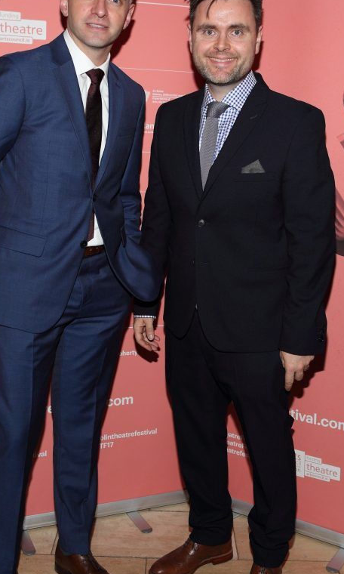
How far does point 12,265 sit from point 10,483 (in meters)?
0.71

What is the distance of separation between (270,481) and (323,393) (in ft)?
1.90

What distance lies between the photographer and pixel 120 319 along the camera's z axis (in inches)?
98.1

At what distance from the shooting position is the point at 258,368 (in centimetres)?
235

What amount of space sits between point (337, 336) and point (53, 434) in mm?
1145

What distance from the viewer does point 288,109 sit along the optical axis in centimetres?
227

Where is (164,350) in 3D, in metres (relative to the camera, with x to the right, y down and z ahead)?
(-0.03, 0.26, 3.02)

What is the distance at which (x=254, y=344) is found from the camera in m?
2.33

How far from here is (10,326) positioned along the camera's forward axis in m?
2.22

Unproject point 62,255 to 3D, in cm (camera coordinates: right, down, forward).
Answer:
(-34, -10, 223)

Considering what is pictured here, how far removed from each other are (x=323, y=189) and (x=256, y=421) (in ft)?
2.56

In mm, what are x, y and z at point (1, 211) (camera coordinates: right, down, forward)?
(-530, -236, 2241)

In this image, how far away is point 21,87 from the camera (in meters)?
2.14

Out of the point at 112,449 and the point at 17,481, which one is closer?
the point at 17,481

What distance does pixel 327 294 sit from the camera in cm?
281

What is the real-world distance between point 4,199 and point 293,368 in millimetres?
1052

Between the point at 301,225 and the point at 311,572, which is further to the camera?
the point at 311,572

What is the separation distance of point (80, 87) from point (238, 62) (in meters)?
0.51

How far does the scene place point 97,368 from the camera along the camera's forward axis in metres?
2.50

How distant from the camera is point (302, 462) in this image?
3.00m
